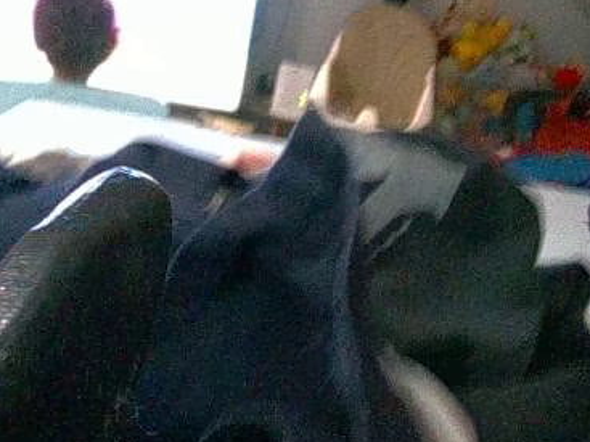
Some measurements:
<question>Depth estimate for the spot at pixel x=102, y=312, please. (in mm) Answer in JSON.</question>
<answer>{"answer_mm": 76}</answer>
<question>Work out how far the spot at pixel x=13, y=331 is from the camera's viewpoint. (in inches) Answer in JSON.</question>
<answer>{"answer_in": 2.5}</answer>
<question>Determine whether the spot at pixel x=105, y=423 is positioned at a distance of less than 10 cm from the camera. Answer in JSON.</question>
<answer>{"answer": true}</answer>
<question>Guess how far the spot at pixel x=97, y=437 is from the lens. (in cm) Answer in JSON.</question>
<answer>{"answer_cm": 7.8}</answer>
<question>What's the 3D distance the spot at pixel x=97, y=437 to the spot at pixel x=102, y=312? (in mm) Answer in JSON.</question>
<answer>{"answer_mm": 14}</answer>
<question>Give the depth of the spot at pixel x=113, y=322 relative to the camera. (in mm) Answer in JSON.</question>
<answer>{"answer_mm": 80}</answer>
